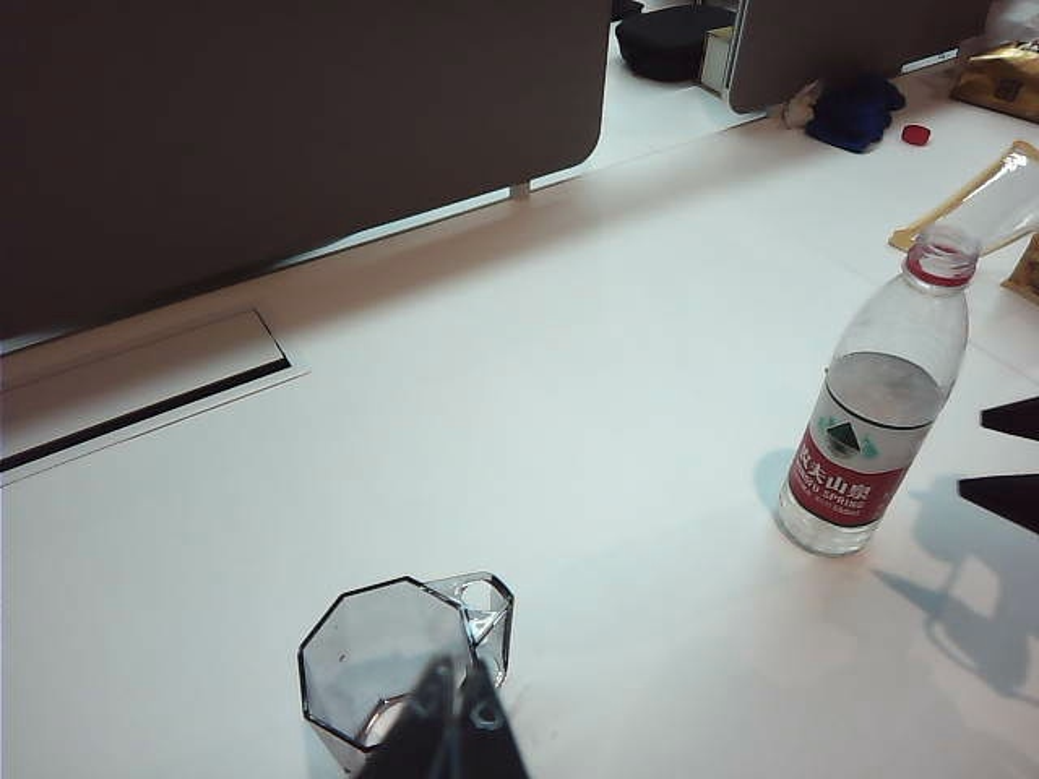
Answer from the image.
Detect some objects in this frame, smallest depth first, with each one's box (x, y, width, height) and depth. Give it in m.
1. clear glass mug: [297, 571, 218, 202], 0.378 m
2. plastic water bottle: [778, 224, 203, 331], 0.385 m
3. dark blue cloth: [805, 76, 101, 77], 0.933 m
4. red bottle cap: [901, 125, 29, 21], 0.940 m
5. brown snack bag: [951, 41, 88, 81], 0.986 m

